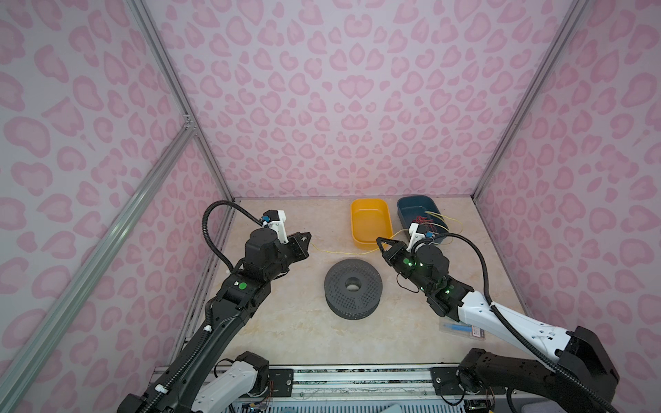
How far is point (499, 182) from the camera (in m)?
1.101
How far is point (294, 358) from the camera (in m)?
0.800
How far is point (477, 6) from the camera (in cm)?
72.7
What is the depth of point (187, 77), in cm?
84.8
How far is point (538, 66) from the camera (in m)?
0.833
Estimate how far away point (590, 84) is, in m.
0.706
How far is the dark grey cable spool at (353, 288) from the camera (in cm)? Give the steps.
Opposite edges: (353, 258), (353, 319)
Physical size ≈ 20.9 cm
Size in the image = 319 − 258 = 61 px
Focal length ≈ 260 px
Distance from the camera = focal length × physical size ÷ size in the image = 260 × 20.9 ÷ 61 = 89.1 cm
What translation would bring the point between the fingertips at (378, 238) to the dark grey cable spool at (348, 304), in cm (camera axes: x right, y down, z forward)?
-8.8, 21.8, 6.4
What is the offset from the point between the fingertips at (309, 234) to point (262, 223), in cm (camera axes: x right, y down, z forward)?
-9.6, -3.4, -12.1
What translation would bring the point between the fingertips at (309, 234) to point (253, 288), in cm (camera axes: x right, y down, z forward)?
-8.4, 9.4, -22.5
